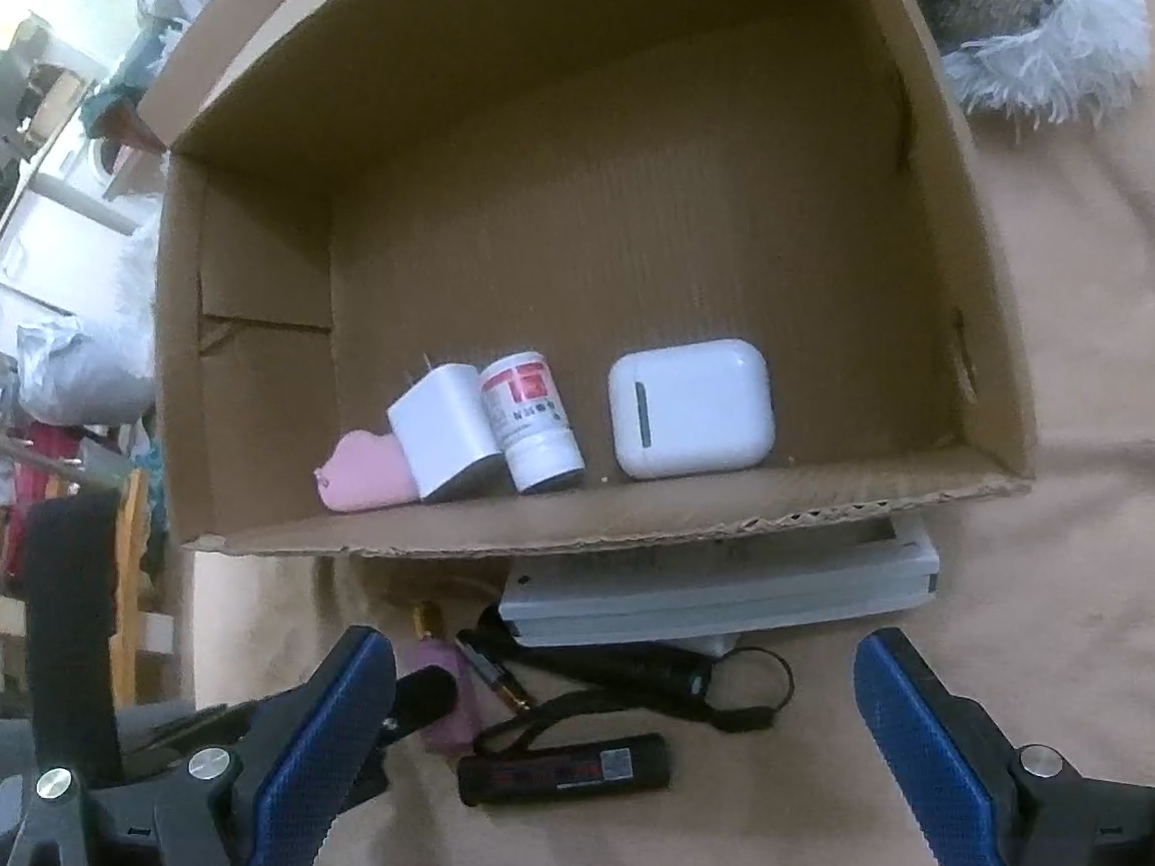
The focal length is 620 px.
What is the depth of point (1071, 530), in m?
0.149
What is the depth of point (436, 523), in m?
0.178
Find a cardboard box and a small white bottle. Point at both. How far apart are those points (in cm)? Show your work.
Cardboard box: pixel (620, 91), depth ≈ 21.7 cm
Small white bottle: pixel (524, 407), depth ≈ 21.5 cm
Offset in the image plane ≈ 13.5 cm
Depth offset = 21.7 − 21.5 = 0.2 cm
Total distance = √(offset in the image plane² + depth offset²) = √(13.5² + 0.2²) = 13.5 cm
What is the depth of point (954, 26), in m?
0.176
